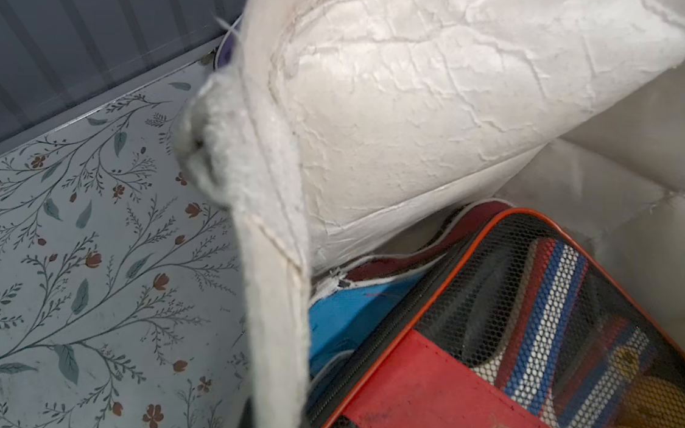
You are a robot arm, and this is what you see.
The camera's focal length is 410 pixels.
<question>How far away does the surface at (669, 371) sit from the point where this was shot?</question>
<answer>10.4 inches</answer>
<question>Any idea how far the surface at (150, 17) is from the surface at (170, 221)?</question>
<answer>9.5 inches</answer>
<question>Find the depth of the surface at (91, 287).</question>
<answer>14.1 inches</answer>
